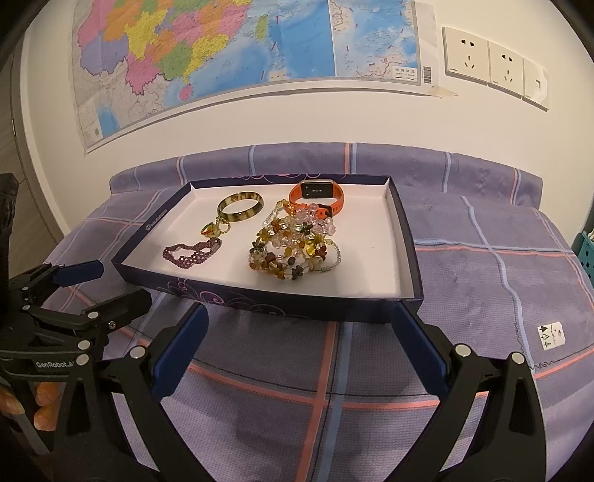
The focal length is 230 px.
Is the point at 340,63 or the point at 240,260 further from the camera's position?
the point at 340,63

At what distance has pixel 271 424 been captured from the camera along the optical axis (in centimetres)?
10.3

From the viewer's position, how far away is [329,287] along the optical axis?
18.3 cm

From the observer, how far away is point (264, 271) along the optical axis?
204 mm

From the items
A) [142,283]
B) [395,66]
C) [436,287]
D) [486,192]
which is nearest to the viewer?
[436,287]

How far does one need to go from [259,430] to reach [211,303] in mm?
111

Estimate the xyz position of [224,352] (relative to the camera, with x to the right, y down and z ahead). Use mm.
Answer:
(-54, 83, 145)

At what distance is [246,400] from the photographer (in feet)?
0.384

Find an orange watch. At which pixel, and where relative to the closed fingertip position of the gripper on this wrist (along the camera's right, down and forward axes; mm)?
(319, 195), offset (25, -93, 159)

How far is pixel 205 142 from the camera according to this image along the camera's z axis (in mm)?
398

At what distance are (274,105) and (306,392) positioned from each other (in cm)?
38.7

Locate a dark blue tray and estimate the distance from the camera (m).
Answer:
(282, 308), 0.157 m

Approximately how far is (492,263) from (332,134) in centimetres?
30.0

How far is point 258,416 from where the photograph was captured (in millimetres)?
108

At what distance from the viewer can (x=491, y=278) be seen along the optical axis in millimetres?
158

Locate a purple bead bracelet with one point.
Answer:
[191, 252]

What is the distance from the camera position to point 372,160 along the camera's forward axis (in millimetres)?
333

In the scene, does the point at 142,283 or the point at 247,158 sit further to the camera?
the point at 247,158

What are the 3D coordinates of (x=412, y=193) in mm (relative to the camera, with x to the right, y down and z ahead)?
(155, -62, 282)

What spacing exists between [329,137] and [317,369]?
338 millimetres

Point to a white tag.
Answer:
(551, 336)

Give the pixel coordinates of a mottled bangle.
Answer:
(241, 206)

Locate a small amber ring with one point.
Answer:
[212, 231]
